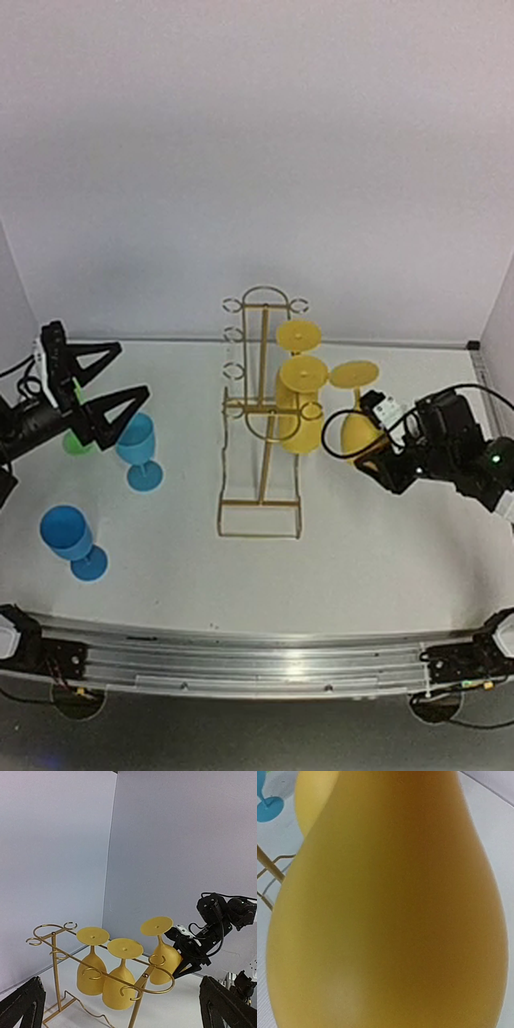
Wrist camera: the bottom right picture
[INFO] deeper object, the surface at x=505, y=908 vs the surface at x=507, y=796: the surface at x=507, y=796
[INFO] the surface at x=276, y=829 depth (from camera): 0.409 meters
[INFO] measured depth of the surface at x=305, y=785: 0.120 meters
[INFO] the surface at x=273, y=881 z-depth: 0.372 meters
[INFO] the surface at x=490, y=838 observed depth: 0.409 meters
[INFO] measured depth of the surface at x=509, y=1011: 0.306 meters
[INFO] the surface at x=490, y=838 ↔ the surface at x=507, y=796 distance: 0.166 meters
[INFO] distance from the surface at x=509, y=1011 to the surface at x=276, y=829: 0.547 meters
